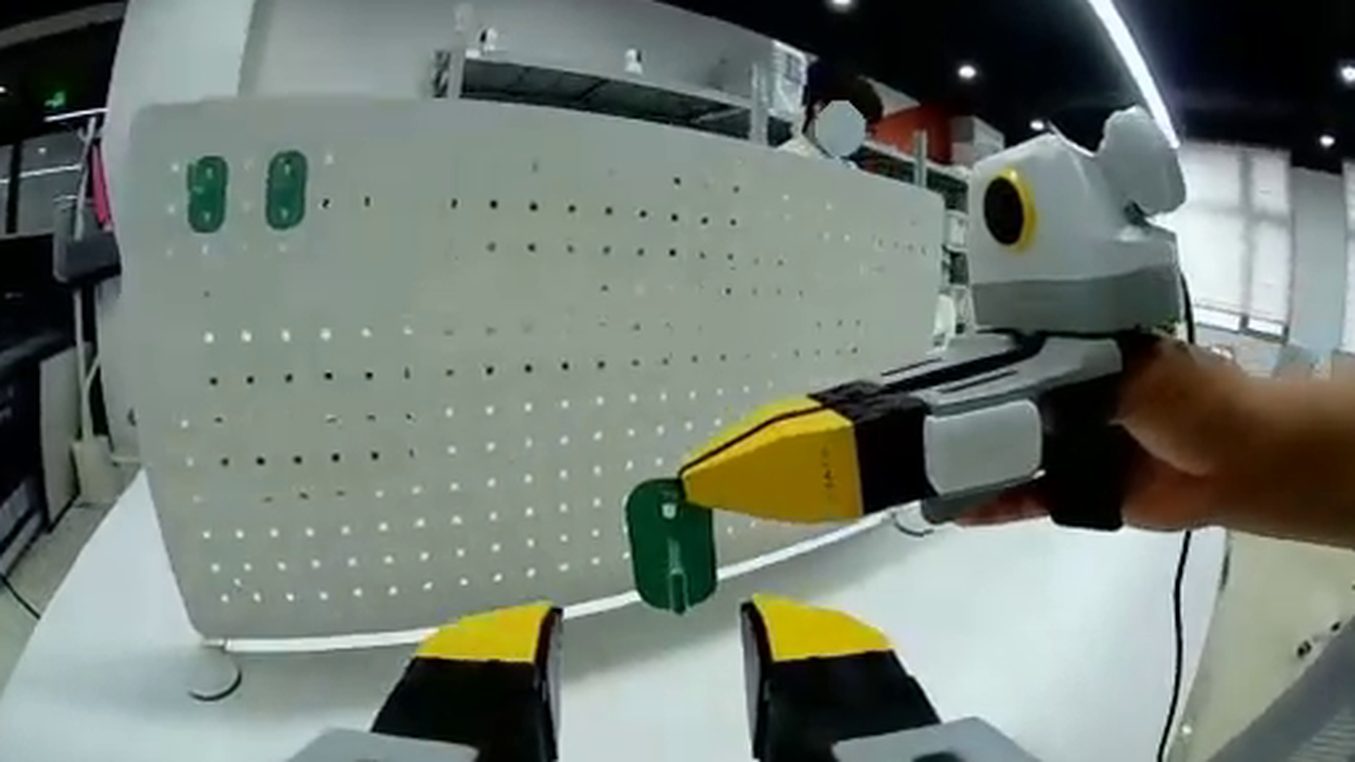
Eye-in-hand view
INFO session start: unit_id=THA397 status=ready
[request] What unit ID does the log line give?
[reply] The unit ID in the log line is THA397.
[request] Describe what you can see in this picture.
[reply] A hand holds a gripper device with yellow tips that grasps a green hook-like piece in front of a pale pegboard on a white table, while my own yellow-tipped jaws are open in the foreground.
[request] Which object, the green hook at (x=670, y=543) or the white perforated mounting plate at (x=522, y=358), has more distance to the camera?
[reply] the white perforated mounting plate
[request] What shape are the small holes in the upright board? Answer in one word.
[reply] Round
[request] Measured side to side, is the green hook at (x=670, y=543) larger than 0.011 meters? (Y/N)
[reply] Y
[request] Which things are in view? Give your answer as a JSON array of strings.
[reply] ["pegboard", "green hook-like pieces", "yellow-tipped grippers", "hand", "white table", "shelving", "ceiling lights", "black cable"]
